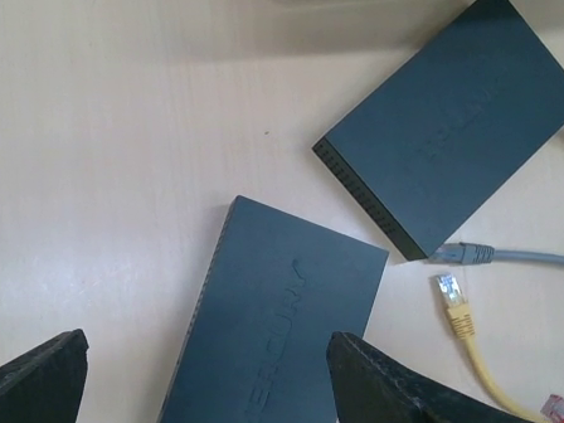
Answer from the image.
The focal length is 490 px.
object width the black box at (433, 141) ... 9.6 cm
